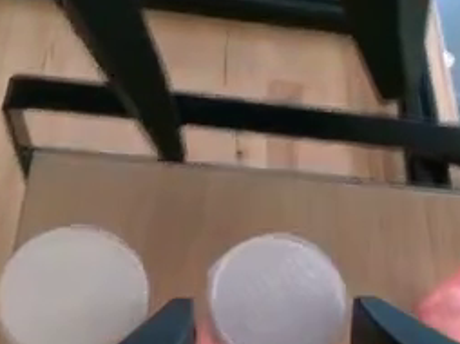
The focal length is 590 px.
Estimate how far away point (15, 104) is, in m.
0.155
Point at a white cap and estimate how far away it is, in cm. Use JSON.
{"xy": [73, 283], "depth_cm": 10.6}
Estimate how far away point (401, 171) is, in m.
0.374
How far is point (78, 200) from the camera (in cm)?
17.8
